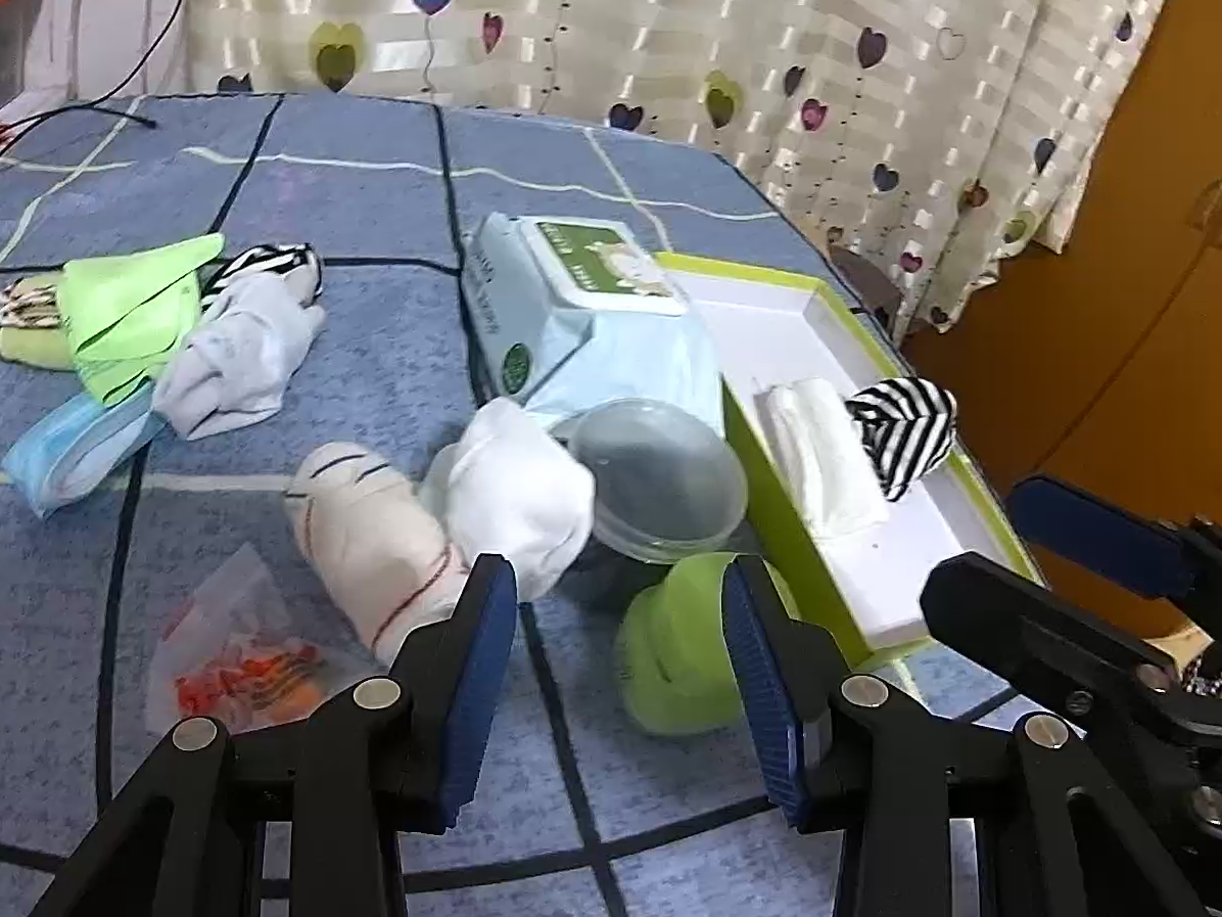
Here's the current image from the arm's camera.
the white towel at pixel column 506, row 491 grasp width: 6cm.
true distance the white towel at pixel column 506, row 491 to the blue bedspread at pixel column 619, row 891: 14cm.
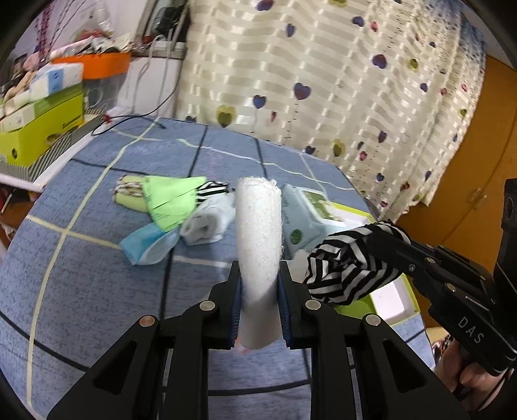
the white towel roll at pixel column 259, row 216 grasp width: 2cm.
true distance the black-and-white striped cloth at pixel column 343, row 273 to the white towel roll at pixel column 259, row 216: 9cm.
